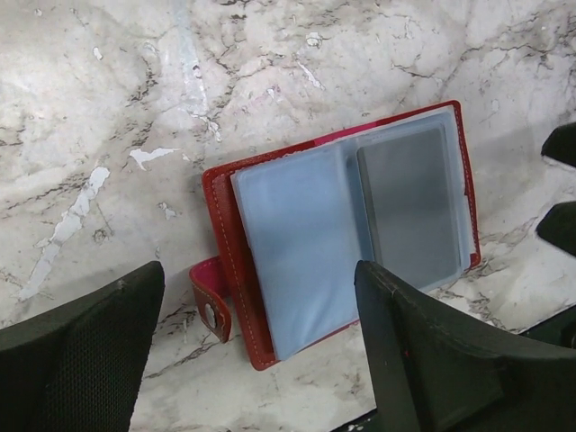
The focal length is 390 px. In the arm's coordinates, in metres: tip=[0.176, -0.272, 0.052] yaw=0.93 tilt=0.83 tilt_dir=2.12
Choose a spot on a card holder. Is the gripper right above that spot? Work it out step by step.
Card holder: pixel (225, 276)
Where the gripper would land: (236, 254)
Error right in the picture ≈ -0.004 m
Error up in the picture ≈ -0.011 m
Picture right, in the arm's axes = (cos(yaw), sin(yaw)) = (cos(0.93), sin(0.93)) = (0.598, 0.802)
Picture up, in the arm's axes = (-sin(yaw), cos(yaw)) = (-0.802, 0.598)
Move = error right × picture right + error up × picture up = -0.004 × (0.598, 0.802) + (-0.011) × (-0.802, 0.598) = (0.006, -0.010) m
Target = tip + move = (0.176, -0.272) + (0.006, -0.010) = (0.182, -0.282) m
Distance to move = √(0.006² + (-0.010)²) = 0.012 m
Lined up (within 0.02 m)? 0.012 < 0.02, so yes
